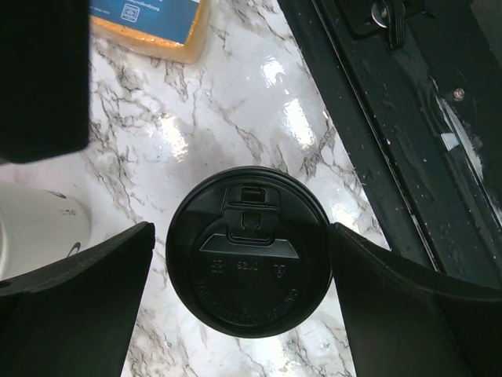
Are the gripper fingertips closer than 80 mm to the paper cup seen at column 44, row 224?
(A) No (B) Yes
(A) No
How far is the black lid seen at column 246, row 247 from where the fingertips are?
9 mm
